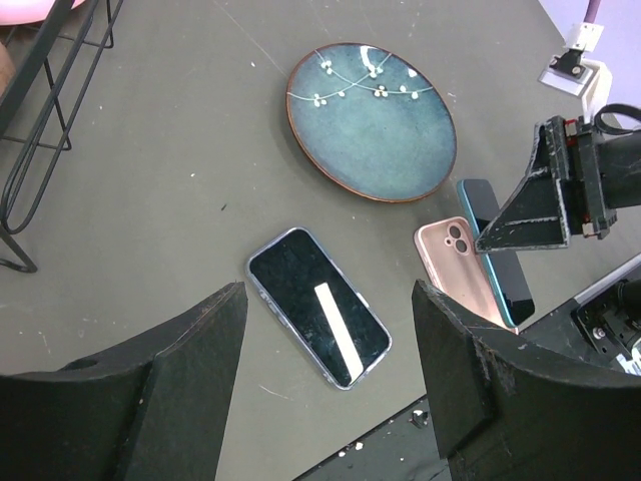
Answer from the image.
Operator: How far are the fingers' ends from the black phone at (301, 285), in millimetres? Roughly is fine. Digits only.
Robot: 218
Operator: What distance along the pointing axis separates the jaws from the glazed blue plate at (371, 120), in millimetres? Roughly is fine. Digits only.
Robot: 324
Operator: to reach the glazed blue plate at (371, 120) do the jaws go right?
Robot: yes
